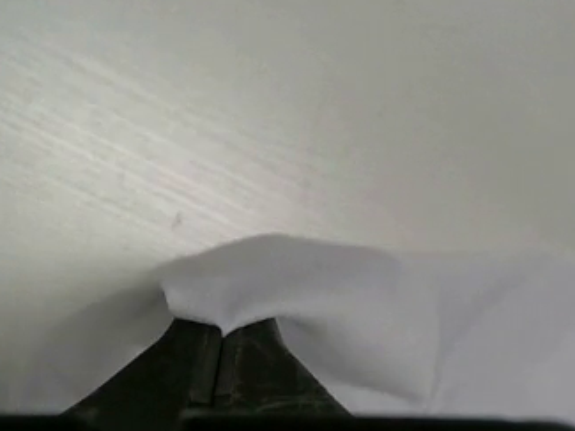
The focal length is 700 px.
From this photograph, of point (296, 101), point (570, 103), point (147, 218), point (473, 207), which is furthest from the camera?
point (570, 103)

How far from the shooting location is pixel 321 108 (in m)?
0.34

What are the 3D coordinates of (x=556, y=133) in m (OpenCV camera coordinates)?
(0.152, -0.047, 0.400)

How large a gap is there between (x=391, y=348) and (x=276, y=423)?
1.012ft

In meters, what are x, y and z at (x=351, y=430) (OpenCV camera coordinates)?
(0.003, 0.011, 0.034)

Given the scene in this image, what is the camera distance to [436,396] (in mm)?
349

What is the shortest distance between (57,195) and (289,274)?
11.2 cm

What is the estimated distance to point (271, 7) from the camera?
0.34 meters

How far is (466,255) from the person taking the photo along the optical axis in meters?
0.37

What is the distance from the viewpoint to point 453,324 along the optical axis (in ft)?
1.17

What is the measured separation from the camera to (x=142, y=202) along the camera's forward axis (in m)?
0.31

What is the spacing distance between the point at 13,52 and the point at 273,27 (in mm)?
121

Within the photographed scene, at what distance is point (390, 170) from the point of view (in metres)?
0.36

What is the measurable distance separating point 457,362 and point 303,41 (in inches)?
7.05

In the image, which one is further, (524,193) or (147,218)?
(524,193)

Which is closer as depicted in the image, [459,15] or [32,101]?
[32,101]

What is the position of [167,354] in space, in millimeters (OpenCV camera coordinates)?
(-18, 20, 101)

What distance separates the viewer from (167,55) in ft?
1.04

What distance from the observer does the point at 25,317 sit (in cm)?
28.8

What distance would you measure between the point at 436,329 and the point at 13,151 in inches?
8.54

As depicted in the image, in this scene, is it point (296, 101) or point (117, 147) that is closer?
point (117, 147)

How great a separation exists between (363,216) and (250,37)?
104 millimetres

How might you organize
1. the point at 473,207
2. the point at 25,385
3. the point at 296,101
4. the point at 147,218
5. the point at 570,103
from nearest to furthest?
the point at 25,385 < the point at 147,218 < the point at 296,101 < the point at 473,207 < the point at 570,103
